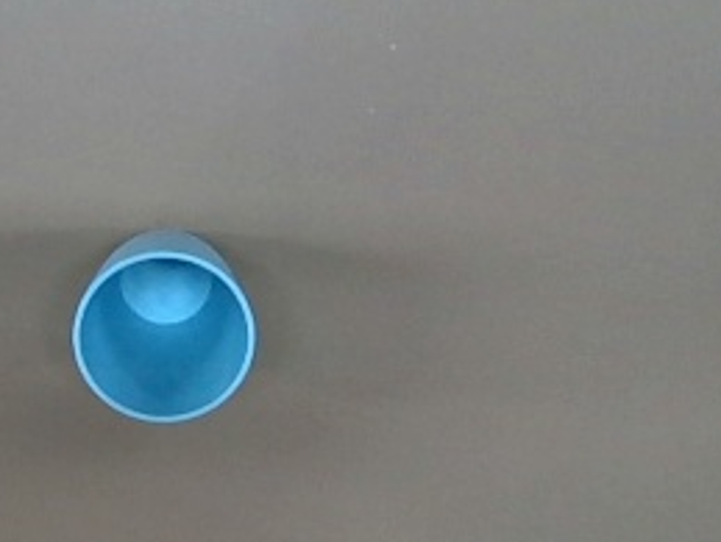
Is the spot at [84, 107] farther from the camera than the spot at [393, 476]? Return a boolean.
False
